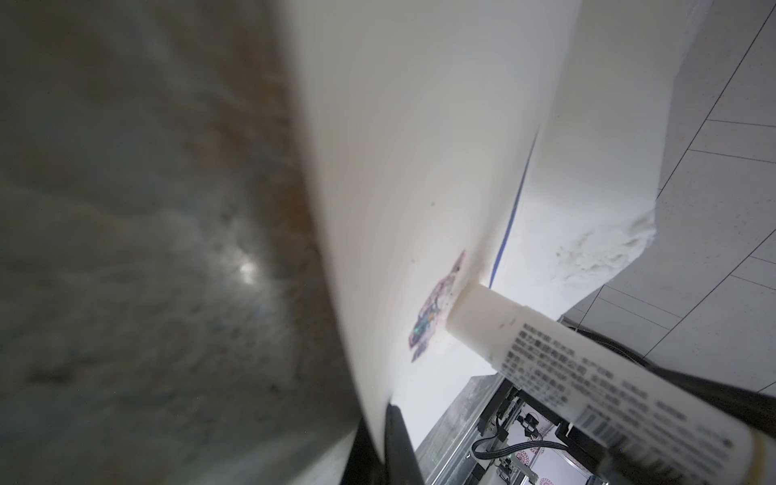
The gap between the jaw tips and the white glue stick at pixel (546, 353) is about 6 centimetres.
